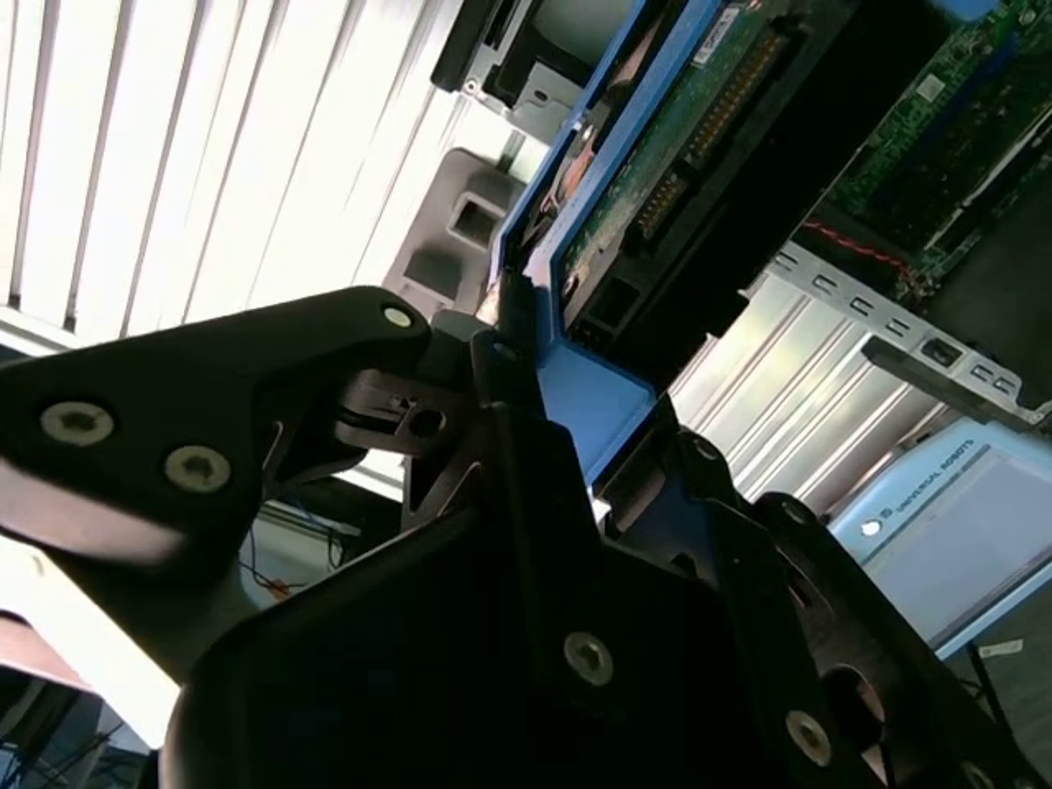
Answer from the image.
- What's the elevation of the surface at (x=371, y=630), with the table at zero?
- It's 15.7 in up.
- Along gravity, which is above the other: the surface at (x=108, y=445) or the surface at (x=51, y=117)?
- The surface at (x=108, y=445) is higher.
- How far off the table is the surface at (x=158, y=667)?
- It's 15.8 in up.
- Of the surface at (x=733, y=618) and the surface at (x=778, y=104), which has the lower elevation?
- It's the surface at (x=778, y=104).
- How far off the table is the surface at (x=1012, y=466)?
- It's 1.3 in up.
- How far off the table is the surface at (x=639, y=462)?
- Its height is 13.2 in.
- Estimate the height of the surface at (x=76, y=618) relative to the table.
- It's 15.6 in up.
